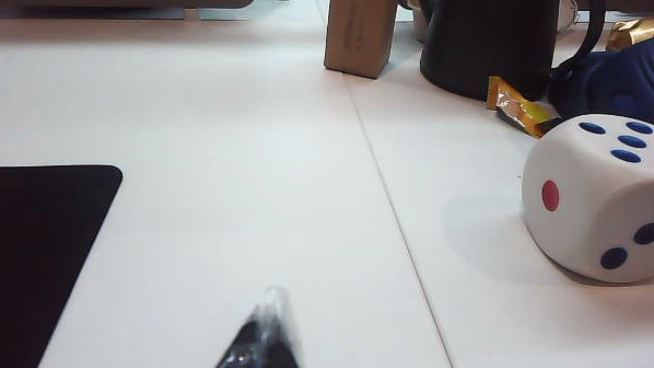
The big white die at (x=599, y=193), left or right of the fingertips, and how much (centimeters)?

Right by 16.7 cm.

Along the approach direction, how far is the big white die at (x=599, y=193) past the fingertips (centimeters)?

16.2 cm.

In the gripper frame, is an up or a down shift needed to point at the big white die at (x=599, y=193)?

Down.

